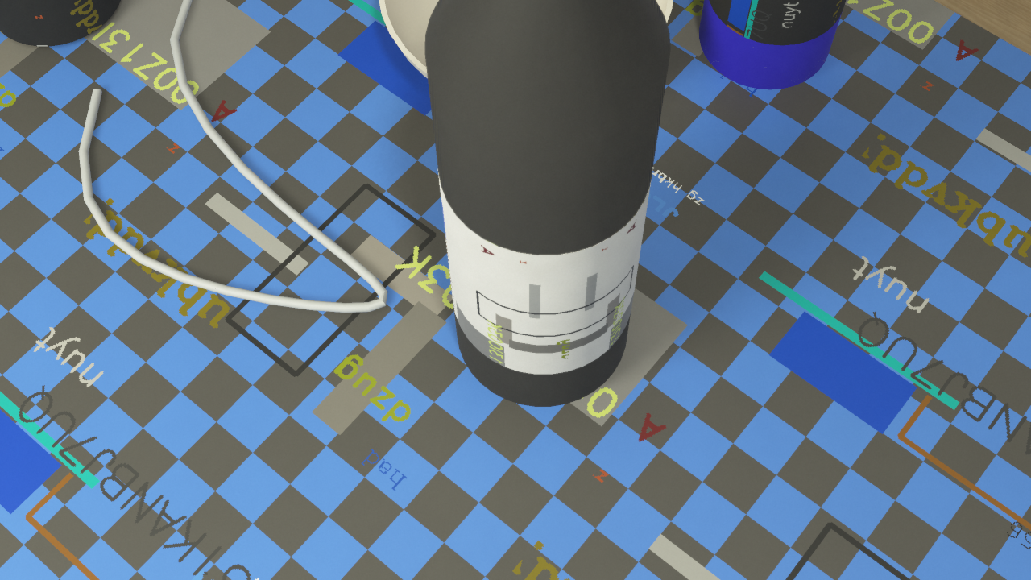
How far back from the lens is the spot at pixel (516, 329)? Say it as you would aloud.
Fifty-eight centimetres.
The spot at pixel (797, 198) is how far from the camera? Say it as you would aloud.
Seventy-one centimetres.
Depth of the spot at pixel (453, 262) from the viewer? Say it as you would aloud.
Fifty-seven centimetres.
Compute the depth of the spot at pixel (781, 184) in camera coordinates. Say it as you would aloud.
Seventy-one centimetres.
